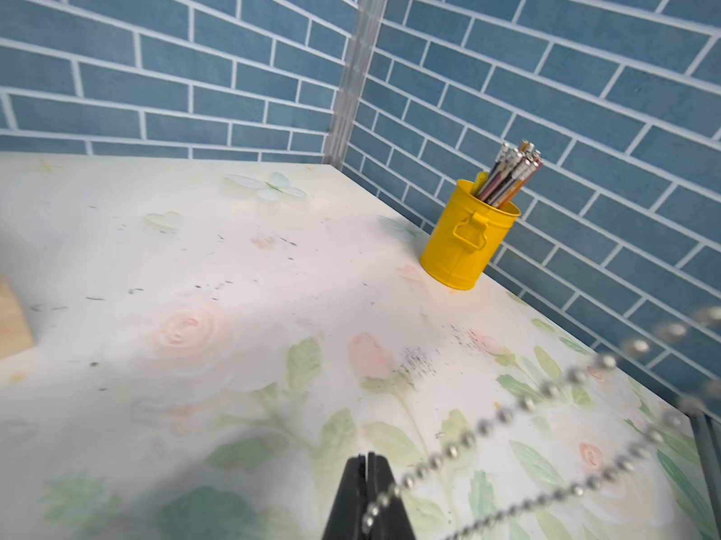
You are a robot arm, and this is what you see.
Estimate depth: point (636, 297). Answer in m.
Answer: 0.407
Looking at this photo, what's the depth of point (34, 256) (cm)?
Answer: 23.8
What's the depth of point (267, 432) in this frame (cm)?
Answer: 19.1
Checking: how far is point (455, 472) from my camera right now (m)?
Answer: 0.211
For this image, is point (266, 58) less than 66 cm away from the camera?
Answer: Yep.
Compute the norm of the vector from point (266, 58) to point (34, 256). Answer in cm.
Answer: 41.7
